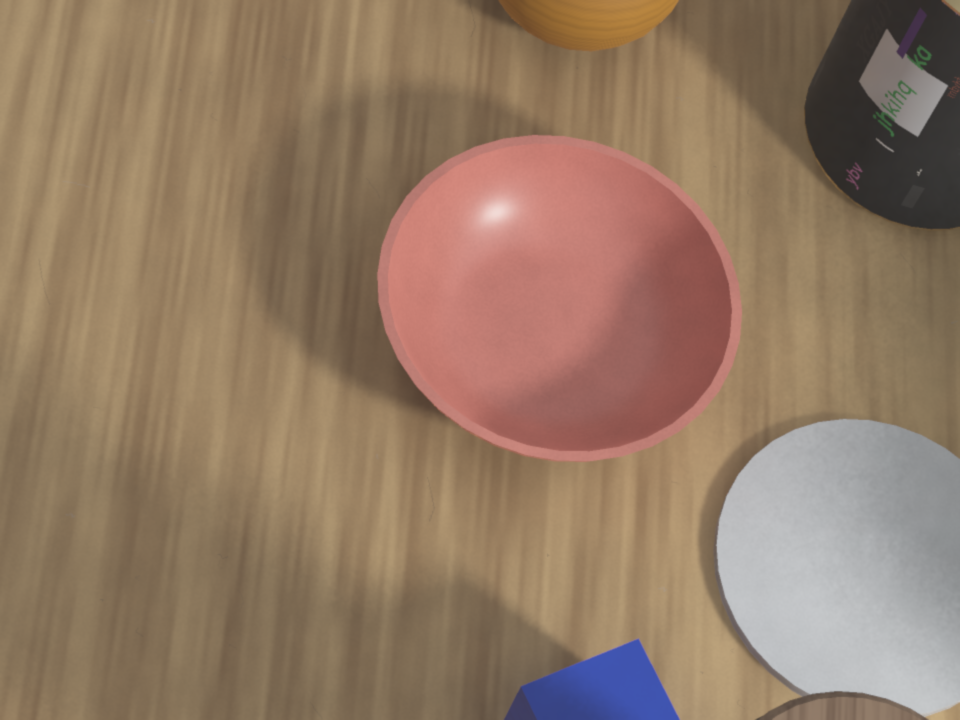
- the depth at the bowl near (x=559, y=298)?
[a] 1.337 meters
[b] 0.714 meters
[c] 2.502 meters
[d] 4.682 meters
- [b]
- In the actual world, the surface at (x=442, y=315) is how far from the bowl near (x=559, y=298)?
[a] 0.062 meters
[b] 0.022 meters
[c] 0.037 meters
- [c]
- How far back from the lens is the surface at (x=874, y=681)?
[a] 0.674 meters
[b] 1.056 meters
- [a]
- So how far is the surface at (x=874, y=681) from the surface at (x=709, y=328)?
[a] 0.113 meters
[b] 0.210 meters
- [a]
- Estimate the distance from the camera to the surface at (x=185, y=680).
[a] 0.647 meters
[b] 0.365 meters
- [a]
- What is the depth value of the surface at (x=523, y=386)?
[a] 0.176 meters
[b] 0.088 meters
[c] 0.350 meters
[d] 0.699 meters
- [d]
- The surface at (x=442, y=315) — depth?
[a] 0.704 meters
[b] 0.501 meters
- [a]
